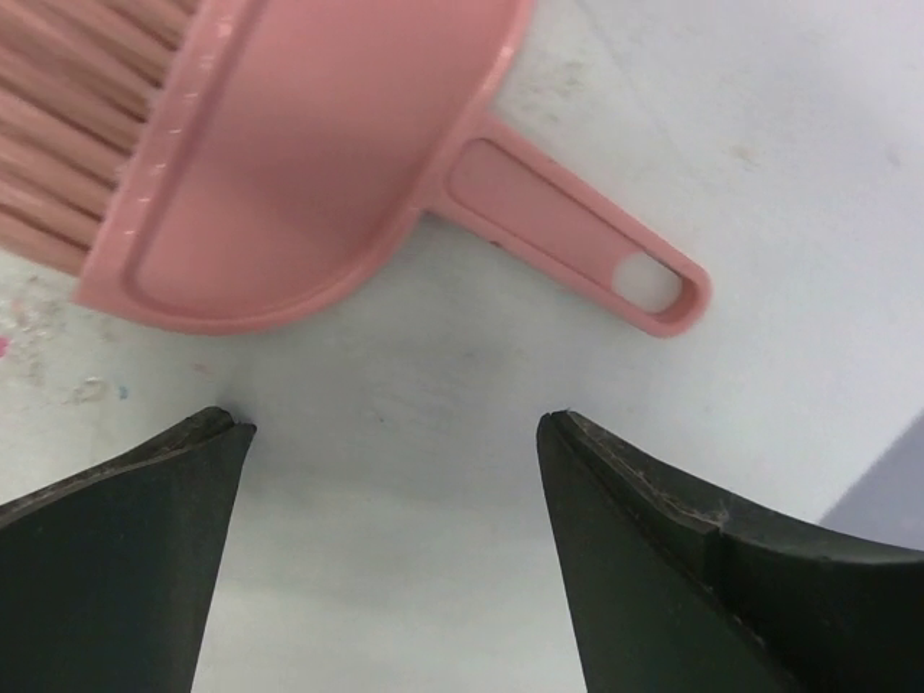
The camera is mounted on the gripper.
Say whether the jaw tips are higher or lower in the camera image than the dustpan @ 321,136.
lower
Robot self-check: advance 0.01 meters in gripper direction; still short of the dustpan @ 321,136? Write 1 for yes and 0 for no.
1
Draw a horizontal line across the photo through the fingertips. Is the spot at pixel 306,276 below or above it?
above
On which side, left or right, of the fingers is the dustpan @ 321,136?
left
